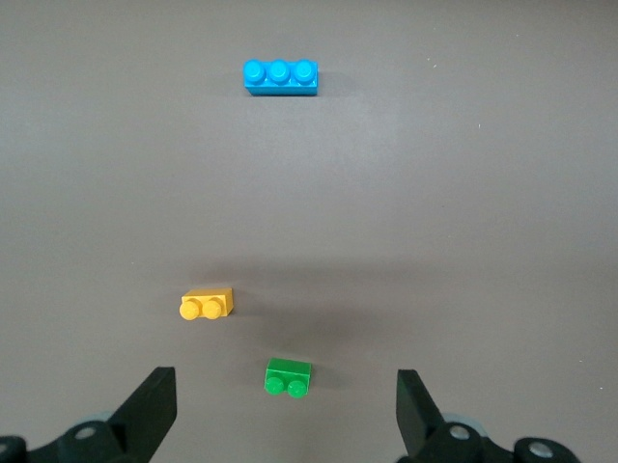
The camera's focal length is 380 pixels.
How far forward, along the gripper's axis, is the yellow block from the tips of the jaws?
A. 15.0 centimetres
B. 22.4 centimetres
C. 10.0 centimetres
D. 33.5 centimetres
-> D
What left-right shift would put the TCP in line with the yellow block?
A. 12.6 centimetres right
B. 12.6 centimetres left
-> B
